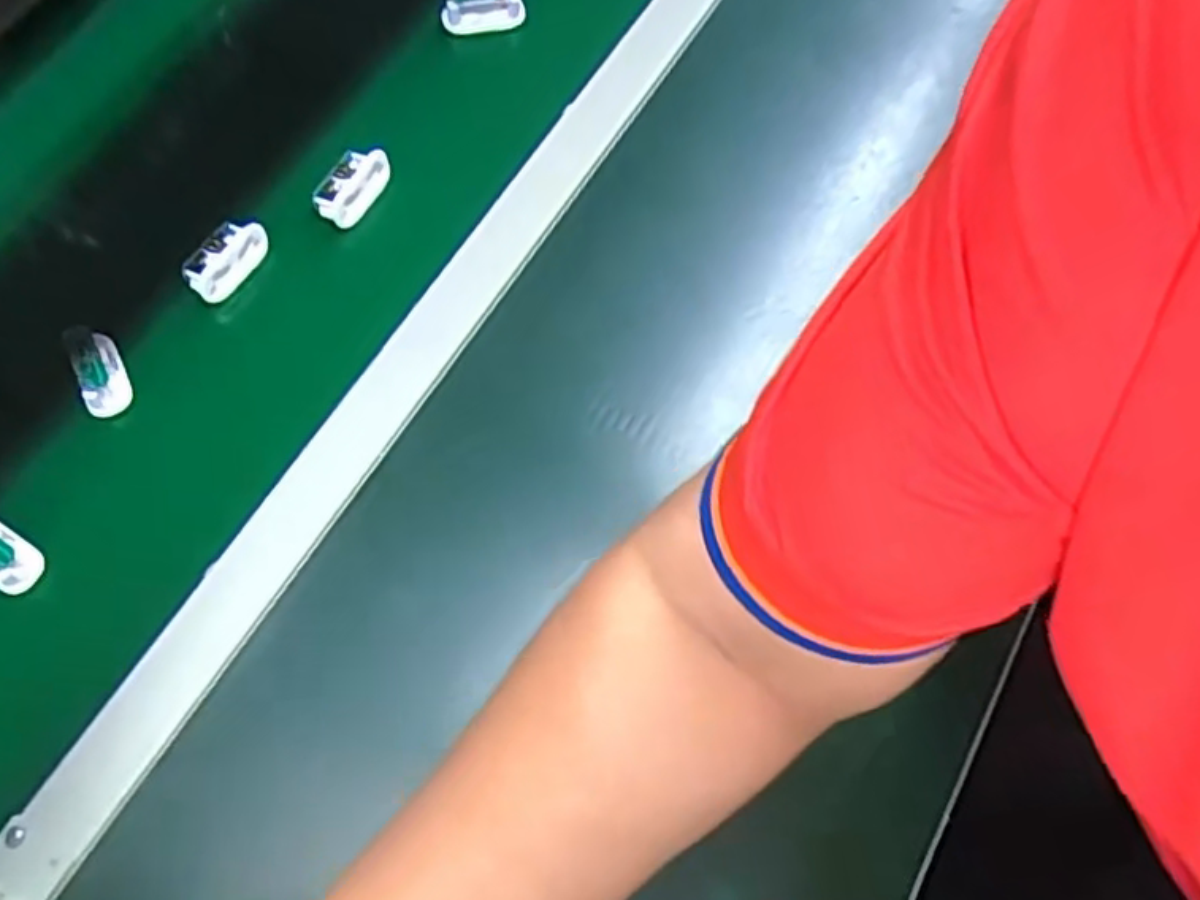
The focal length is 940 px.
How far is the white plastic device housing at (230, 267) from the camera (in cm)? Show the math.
Edge pixels: (259, 223), (195, 293)
Actual span ≈ 6.1 cm
Span in pixels = √((259 - 195)² + (293 - 223)²) = 95 px
Depth = focal length · actual span / span in pixels = 940 · 6.1 / 95 = 60.4 cm
